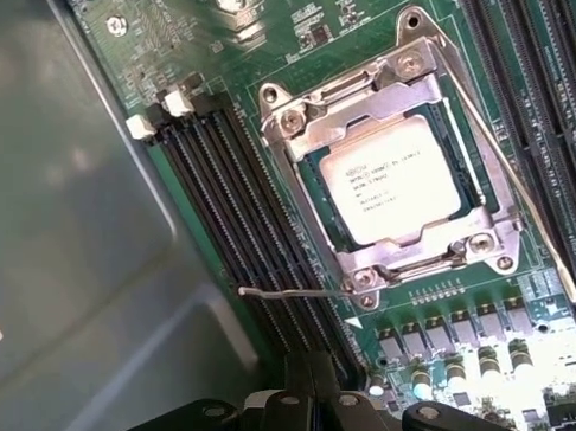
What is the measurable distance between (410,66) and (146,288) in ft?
0.411

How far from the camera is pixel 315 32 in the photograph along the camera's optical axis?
169 mm

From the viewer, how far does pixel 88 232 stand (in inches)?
6.39

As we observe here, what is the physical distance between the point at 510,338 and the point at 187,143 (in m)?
0.152

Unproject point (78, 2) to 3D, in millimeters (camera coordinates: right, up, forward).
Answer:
(-85, 87, 189)

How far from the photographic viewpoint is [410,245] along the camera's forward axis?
0.178 metres

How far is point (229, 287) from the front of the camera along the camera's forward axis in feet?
0.708

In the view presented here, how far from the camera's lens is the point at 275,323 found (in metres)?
0.217

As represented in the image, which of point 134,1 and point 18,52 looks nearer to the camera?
point 18,52

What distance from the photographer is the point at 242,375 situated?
0.219 metres

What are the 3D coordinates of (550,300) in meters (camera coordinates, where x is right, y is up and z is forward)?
(0.099, -0.032, 0.178)

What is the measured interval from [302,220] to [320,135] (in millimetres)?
39

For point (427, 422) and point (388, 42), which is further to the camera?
point (388, 42)

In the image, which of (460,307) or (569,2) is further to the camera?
(460,307)

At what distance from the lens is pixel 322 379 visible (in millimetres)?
126

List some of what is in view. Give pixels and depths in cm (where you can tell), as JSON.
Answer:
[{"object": "silvery square cpu", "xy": [388, 188], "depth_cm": 17.2}, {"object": "thin wire lever", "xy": [287, 291]}]

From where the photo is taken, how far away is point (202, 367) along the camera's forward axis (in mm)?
194

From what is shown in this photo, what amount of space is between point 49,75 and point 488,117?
6.27 inches
